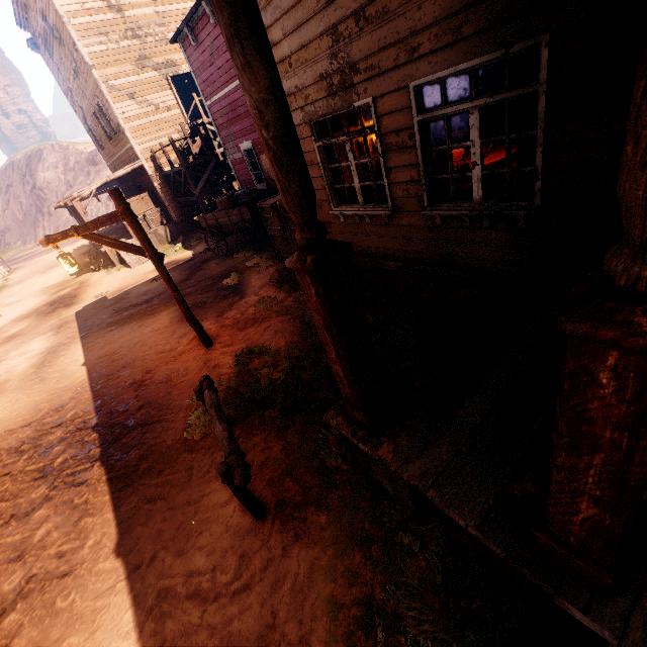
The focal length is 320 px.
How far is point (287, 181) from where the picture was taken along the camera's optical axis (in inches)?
73.6

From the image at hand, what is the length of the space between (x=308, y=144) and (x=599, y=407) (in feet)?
18.6

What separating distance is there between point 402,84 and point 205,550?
18.6 ft

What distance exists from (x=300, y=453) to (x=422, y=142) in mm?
4177

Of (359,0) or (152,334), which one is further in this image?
(152,334)

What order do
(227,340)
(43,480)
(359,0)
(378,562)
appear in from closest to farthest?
1. (378,562)
2. (359,0)
3. (43,480)
4. (227,340)

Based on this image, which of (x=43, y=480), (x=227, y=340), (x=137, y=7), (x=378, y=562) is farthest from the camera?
(x=137, y=7)

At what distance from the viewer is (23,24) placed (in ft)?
60.8

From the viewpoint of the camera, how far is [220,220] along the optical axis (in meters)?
11.9

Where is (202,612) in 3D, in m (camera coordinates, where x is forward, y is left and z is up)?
(2.98, 1.11, -2.66)

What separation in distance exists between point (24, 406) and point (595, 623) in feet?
33.1

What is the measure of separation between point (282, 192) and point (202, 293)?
8.85 m

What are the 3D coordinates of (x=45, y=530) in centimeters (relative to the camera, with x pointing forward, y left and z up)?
(434, 373, -278)

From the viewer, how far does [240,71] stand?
1614 millimetres

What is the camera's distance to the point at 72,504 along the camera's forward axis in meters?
4.56

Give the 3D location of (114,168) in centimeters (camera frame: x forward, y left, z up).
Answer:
(2255, 1455, 1082)

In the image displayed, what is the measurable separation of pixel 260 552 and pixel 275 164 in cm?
353

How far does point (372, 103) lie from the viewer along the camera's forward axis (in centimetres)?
418

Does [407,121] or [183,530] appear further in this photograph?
[407,121]

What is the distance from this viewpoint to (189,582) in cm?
323

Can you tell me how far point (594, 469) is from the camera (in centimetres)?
129

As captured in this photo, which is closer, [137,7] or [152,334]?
[152,334]

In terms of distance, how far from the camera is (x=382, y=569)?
2.84m
